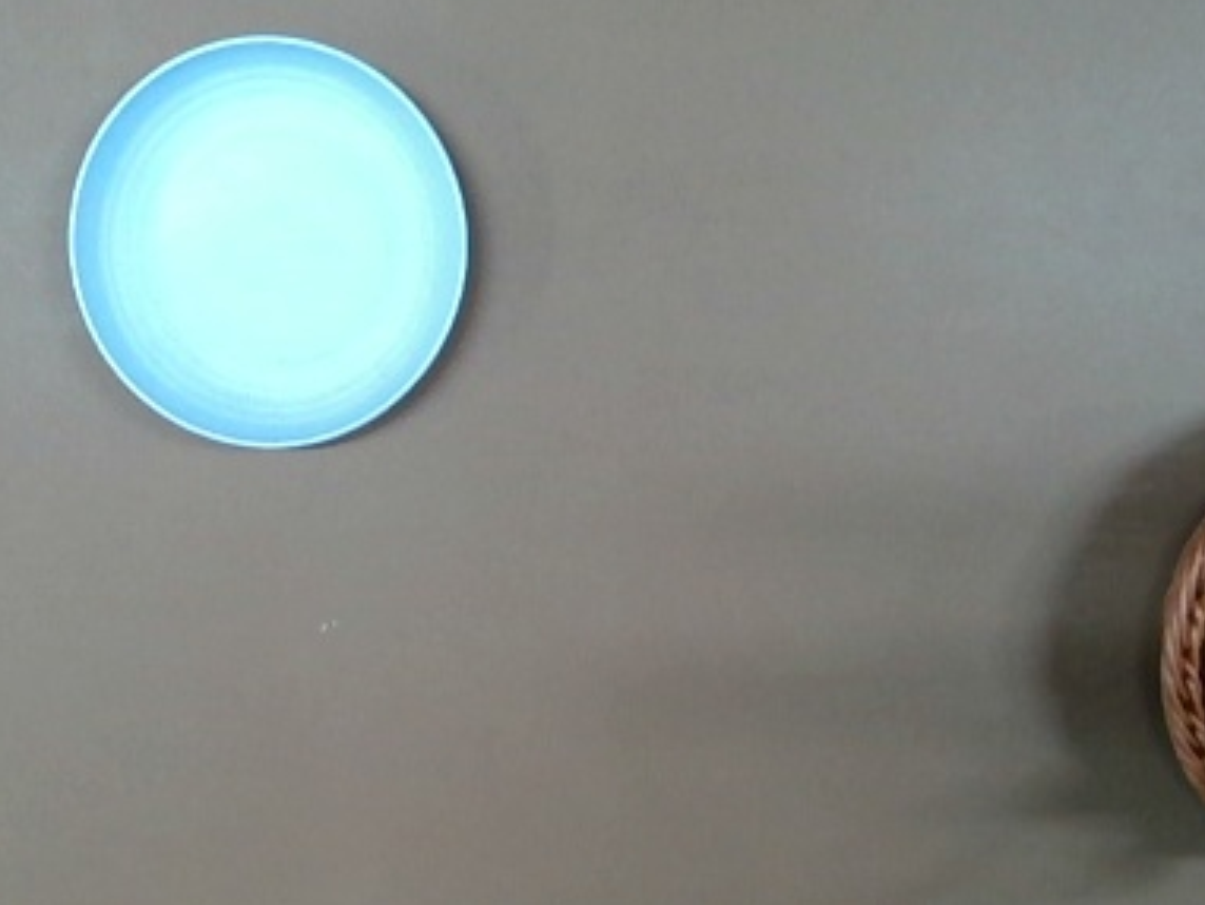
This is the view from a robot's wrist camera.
Query: Please work out how wide the blue plate at x=267, y=226 is. (in inches) Tell me briefly.
Result: Maybe 7.8 in.
